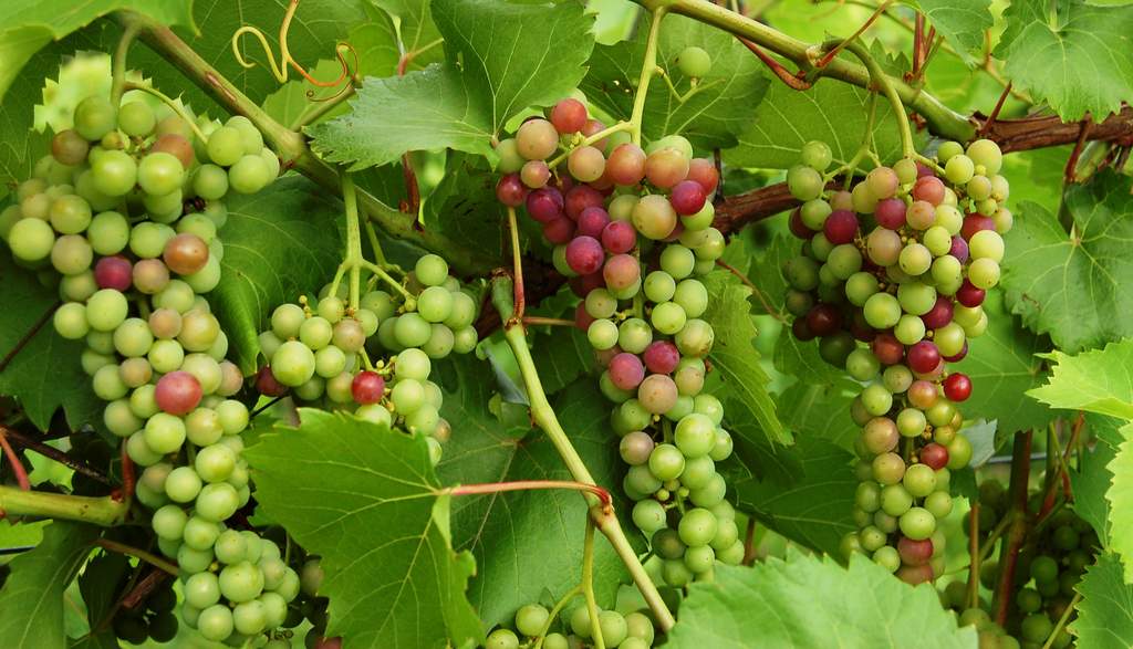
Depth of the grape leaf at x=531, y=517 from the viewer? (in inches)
roughly 30.7 in
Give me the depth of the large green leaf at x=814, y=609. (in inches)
roughly 27.7 in
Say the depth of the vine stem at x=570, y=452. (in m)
roughly 0.740 m
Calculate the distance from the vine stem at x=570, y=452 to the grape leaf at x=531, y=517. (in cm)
roughly 5.3 cm
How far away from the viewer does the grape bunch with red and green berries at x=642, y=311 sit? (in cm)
roughly 75.6 cm
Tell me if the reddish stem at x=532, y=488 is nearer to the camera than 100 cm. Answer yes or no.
yes
